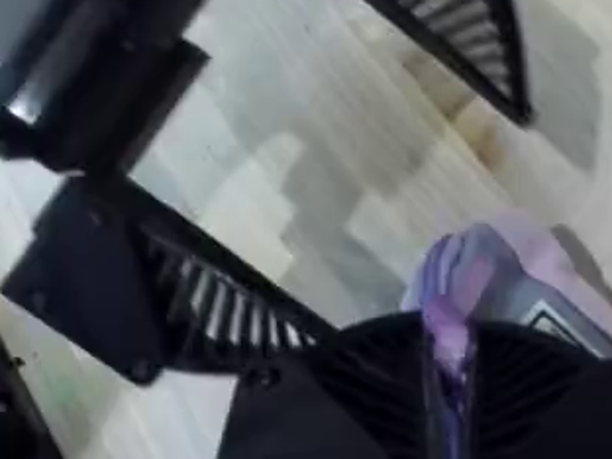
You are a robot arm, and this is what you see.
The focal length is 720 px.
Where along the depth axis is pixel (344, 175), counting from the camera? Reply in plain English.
That's 0.361 meters.
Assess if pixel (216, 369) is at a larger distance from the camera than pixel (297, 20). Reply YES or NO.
NO
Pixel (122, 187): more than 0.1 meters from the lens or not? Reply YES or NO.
YES
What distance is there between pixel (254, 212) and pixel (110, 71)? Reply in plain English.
They're about 0.172 meters apart.
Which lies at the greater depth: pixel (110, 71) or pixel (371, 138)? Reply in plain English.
Pixel (371, 138), I'd say.
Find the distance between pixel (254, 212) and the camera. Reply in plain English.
Depth: 0.386 meters.
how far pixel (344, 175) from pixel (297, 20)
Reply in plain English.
0.088 meters
